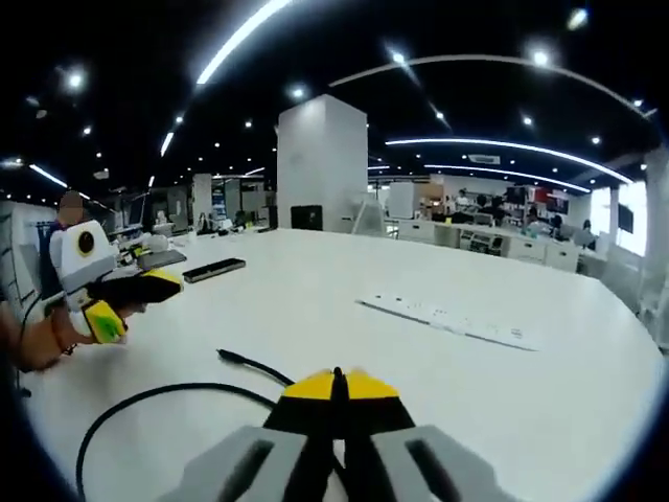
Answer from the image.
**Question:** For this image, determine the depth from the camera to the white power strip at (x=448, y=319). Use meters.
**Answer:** 0.288

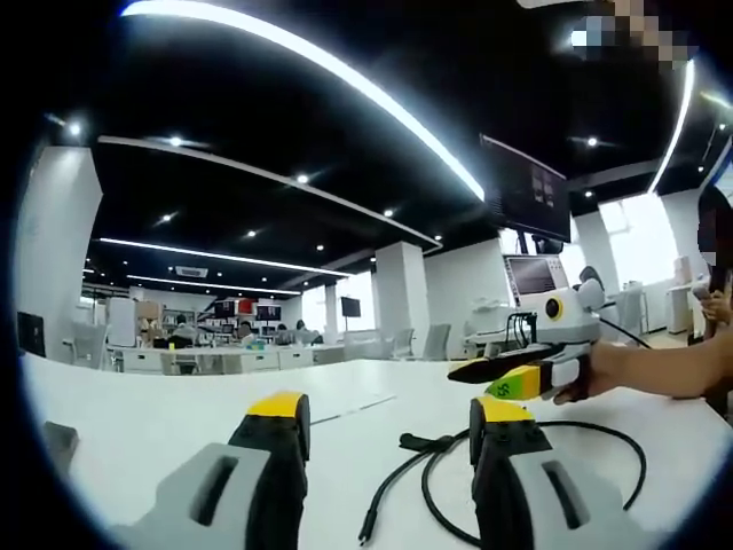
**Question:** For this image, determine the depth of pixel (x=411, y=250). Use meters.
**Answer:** 5.054

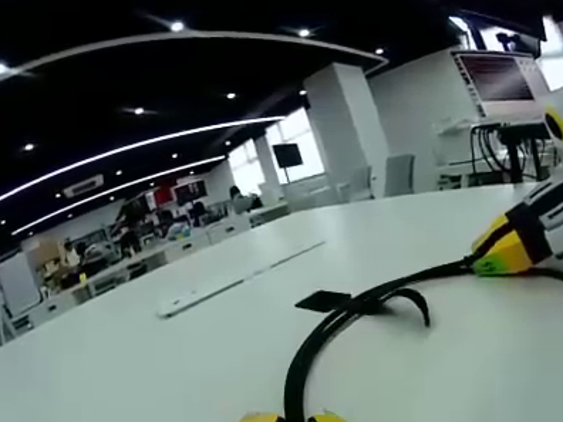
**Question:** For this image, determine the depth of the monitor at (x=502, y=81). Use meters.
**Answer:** 0.656

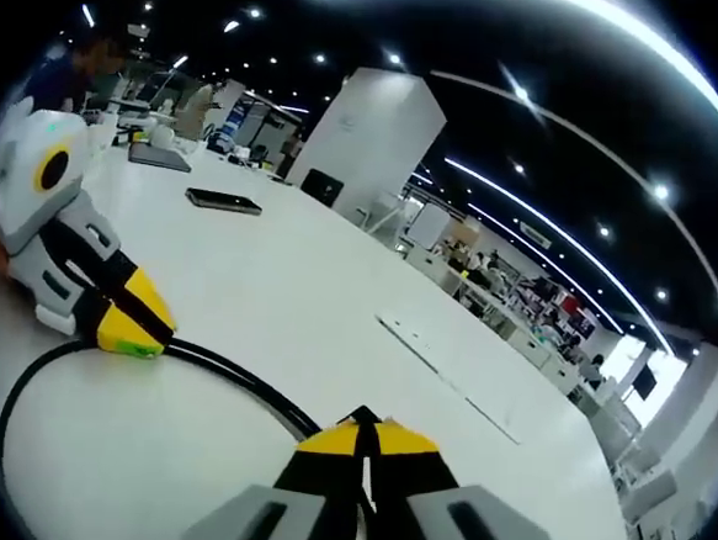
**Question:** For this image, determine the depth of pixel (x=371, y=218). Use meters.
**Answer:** 2.764

